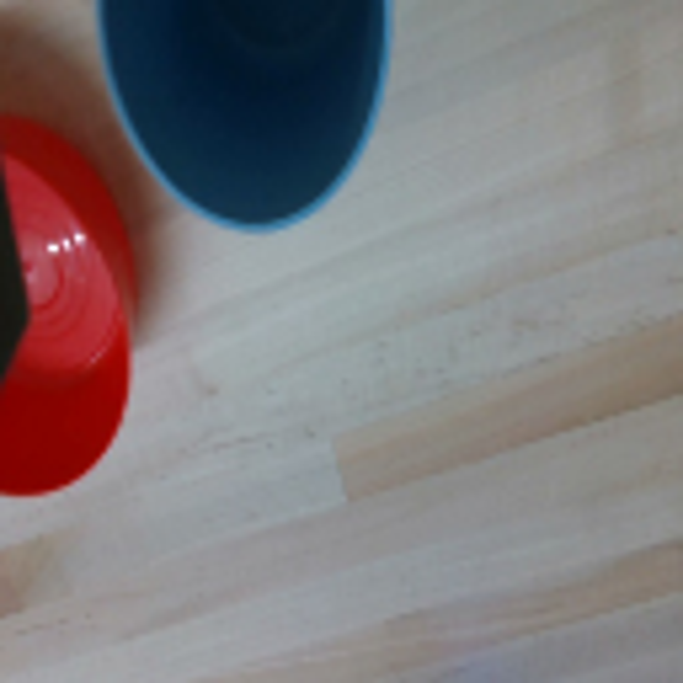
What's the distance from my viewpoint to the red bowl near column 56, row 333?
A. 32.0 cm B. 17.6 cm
A
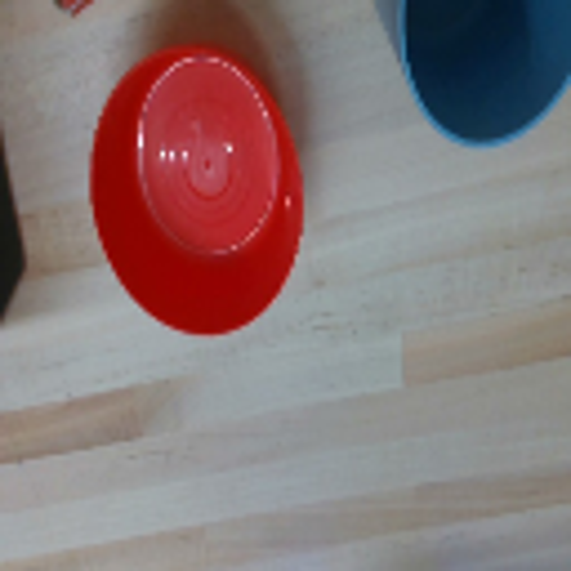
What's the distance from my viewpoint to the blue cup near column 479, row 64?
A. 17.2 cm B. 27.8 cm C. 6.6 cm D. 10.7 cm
B
